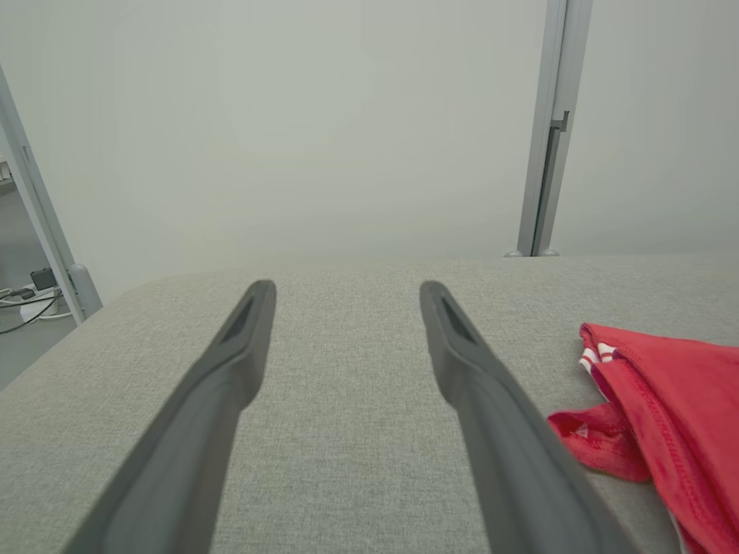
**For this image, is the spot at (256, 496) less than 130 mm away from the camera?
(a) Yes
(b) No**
(b)

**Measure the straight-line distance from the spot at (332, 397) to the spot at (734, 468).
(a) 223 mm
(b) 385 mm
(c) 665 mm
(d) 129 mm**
(a)

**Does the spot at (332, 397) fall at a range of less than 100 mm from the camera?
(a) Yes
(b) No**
(b)

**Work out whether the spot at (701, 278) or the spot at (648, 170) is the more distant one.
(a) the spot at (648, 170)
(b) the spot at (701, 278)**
(a)

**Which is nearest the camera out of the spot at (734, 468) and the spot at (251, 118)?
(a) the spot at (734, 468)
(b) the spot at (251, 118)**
(a)

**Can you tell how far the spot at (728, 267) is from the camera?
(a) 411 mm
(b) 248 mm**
(a)

